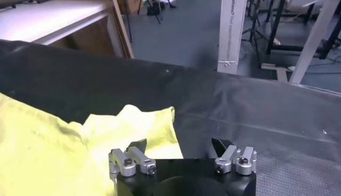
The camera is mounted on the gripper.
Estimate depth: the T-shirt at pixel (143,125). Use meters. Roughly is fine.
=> 0.28 m, roughly.
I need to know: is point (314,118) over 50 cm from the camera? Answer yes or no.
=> No
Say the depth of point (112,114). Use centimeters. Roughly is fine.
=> It's 31 cm away.
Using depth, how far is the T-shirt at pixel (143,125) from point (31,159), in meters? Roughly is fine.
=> I'd say 0.17 m.
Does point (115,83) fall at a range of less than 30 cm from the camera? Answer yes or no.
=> No
